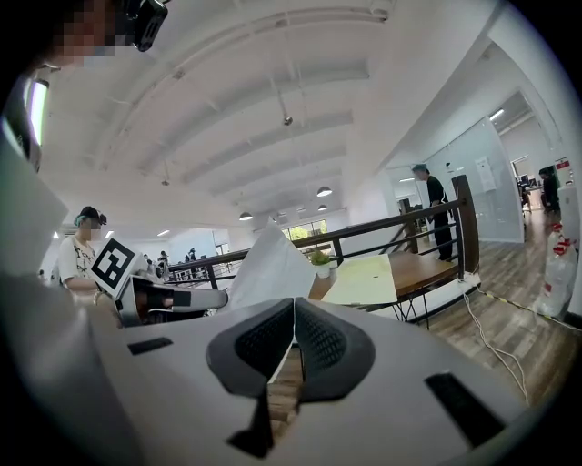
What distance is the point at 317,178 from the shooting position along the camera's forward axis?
18.240 ft

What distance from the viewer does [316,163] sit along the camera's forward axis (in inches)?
179.99

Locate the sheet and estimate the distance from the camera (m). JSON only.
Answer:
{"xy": [270, 267], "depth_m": 0.207}

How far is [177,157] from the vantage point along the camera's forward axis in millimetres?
2685

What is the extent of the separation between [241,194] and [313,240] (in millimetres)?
5097

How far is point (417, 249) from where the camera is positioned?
216.1cm

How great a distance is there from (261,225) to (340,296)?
648.4 centimetres

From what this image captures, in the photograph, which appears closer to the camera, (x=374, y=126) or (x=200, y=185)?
(x=374, y=126)

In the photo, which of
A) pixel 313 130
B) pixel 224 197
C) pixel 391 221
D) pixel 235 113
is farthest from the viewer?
pixel 224 197

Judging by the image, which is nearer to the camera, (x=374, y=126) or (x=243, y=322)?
(x=243, y=322)

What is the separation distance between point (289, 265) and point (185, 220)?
5757 mm

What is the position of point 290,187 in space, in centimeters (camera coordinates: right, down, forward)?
(-14.4, -184.1, 570.9)

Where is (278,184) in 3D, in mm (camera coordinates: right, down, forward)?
(-609, -1880, 5342)

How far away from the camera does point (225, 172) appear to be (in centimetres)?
402.3

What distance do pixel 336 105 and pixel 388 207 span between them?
2.903 metres

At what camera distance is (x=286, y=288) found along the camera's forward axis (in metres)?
0.203

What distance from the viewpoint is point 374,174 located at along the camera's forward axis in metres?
3.268

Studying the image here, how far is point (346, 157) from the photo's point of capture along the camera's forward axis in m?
4.419
